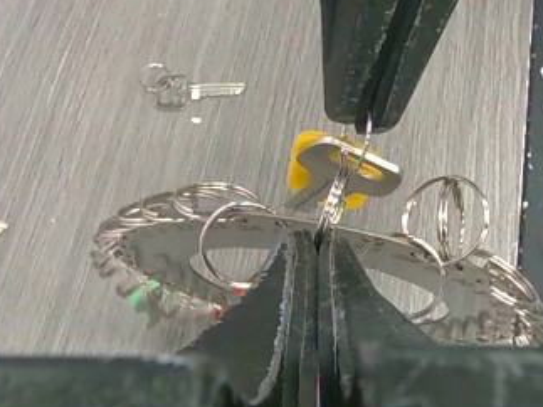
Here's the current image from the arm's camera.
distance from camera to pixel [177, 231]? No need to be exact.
Around 19 centimeters.
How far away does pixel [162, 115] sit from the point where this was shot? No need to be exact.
Around 39 centimeters.
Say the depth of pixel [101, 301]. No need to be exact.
Around 35 centimeters.
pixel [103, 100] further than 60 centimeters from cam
No.
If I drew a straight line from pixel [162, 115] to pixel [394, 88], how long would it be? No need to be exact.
Around 27 centimeters.
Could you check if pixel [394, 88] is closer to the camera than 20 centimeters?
Yes.
